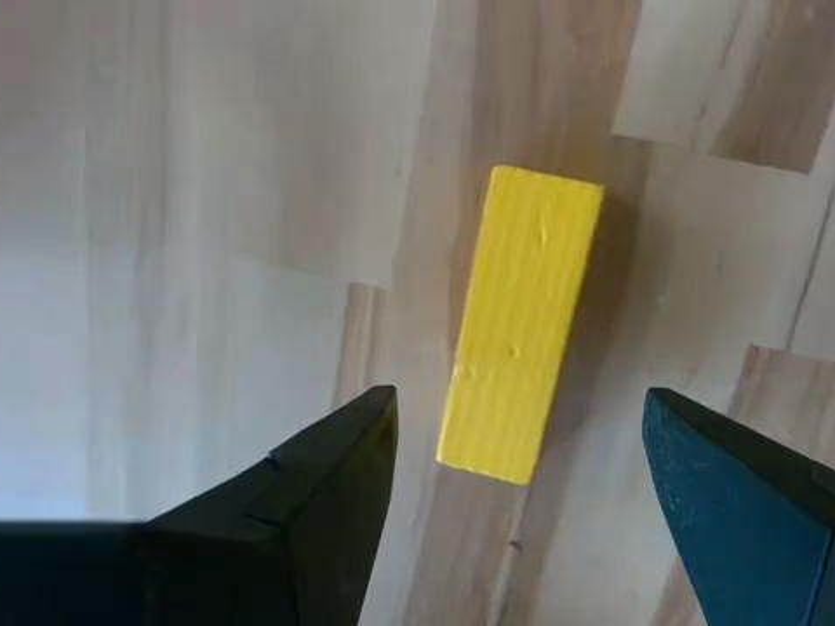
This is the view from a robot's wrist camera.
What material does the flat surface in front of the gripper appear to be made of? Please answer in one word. Wood
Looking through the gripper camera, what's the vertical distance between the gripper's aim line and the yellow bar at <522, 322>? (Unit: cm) Up by 1.2 cm
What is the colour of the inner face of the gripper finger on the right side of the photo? The inner face of the right gripper finger is dark blue.
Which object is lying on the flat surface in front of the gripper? A yellow rectangular block
